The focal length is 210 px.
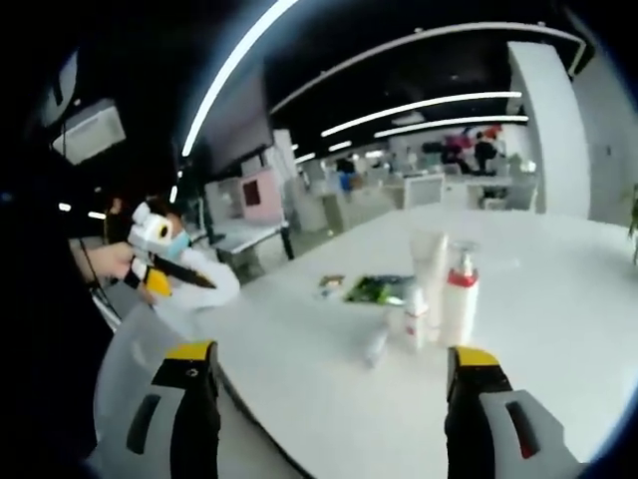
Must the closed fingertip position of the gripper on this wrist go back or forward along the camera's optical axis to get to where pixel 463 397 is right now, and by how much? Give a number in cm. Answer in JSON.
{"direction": "back", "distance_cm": 7.2}

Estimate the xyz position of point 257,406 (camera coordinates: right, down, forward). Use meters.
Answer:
(-0.110, 0.234, 0.237)

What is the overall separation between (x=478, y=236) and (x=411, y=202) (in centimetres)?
125.3

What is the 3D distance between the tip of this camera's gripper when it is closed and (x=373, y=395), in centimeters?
18.0

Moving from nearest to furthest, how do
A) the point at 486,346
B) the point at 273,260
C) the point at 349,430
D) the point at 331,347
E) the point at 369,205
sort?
the point at 349,430, the point at 486,346, the point at 331,347, the point at 273,260, the point at 369,205

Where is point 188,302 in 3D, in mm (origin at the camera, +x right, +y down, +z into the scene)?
(-448, 167, 538)

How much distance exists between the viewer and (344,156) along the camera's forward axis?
4957 millimetres

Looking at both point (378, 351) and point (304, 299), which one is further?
point (304, 299)

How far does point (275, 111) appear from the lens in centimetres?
346.6

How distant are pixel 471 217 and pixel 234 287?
39.72 inches

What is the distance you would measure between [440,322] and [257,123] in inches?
30.23

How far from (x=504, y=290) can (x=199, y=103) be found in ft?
11.998

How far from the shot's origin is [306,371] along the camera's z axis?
297 mm

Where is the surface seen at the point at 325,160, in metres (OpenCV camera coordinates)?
(-0.166, -2.305, 5.119)

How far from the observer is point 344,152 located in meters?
4.918

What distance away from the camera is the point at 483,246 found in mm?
531

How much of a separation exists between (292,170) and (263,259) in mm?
3120

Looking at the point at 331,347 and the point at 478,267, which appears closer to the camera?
the point at 331,347

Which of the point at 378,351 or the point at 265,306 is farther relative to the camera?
the point at 265,306

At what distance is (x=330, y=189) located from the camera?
3395mm

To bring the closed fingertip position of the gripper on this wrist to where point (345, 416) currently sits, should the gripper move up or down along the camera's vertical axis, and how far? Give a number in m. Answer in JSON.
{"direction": "down", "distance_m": 0.157}

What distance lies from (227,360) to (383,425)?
0.312 meters

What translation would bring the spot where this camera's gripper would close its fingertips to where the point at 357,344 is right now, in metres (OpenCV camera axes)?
(0.032, 0.106, 0.206)

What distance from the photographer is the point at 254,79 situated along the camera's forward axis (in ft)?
1.811

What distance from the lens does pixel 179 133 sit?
2.569 metres

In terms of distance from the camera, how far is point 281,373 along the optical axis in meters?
0.300

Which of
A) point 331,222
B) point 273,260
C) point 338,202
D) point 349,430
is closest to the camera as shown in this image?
point 349,430
